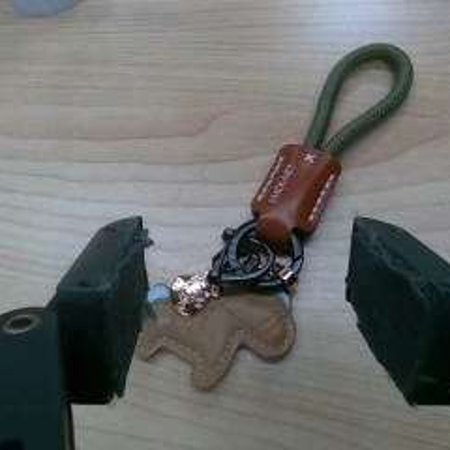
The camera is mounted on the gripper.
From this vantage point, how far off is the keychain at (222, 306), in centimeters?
14.5 centimeters.
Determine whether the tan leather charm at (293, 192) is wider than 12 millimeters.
yes
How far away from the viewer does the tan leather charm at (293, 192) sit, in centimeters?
About 15.0 centimeters.
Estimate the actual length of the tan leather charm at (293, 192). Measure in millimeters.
close to 39 millimeters
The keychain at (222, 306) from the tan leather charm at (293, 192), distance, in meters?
About 0.049 meters apart.
